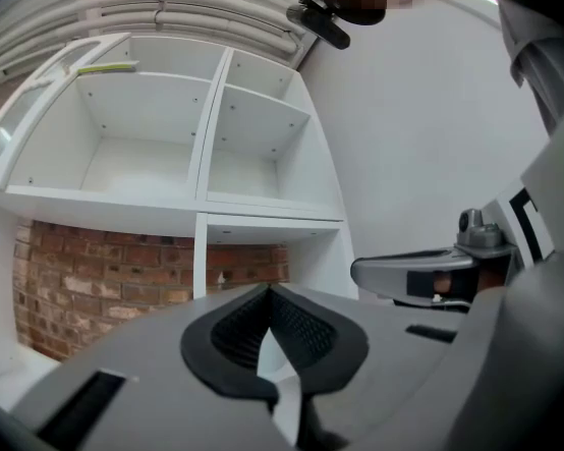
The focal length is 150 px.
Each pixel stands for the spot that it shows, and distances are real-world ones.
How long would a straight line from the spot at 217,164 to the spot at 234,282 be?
Roughly 402 mm in a straight line.
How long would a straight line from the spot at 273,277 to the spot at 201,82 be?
Roughly 613 mm in a straight line.
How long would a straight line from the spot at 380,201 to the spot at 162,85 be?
Roughly 751 mm in a straight line.
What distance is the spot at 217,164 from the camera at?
That's 464 mm.
